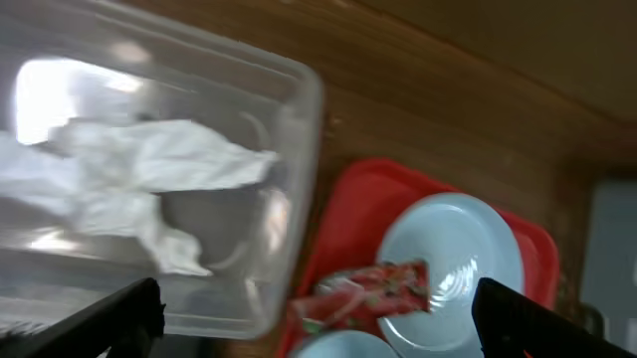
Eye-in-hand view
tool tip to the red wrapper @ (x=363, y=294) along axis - 5.8 in
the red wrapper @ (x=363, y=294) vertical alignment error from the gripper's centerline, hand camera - 6.0 in down
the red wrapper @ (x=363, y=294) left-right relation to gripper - right
